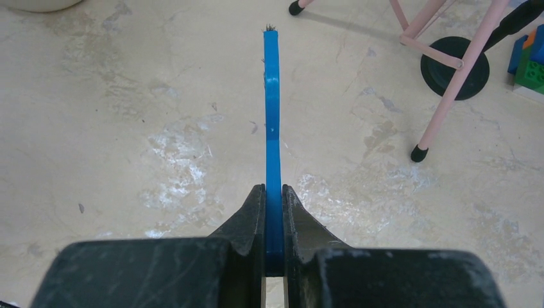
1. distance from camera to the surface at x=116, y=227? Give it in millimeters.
386 millimeters
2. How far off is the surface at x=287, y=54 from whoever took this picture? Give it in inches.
17.8 inches
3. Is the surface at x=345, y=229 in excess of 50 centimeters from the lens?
No
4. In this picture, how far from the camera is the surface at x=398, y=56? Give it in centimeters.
46.1 centimeters
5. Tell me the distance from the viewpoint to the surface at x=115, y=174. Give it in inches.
15.8 inches
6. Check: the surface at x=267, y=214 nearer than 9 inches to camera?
Yes
